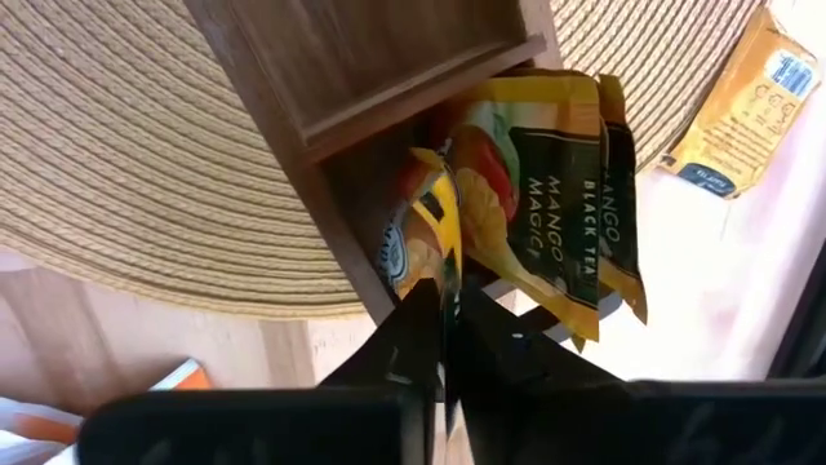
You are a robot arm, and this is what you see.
The tea packets at x=555, y=194, left of the hand or right of it?
right

How far forward must the end effector still travel before its fingertips come level with the tea packets at x=555, y=194? Use centimeters.
~0.8cm

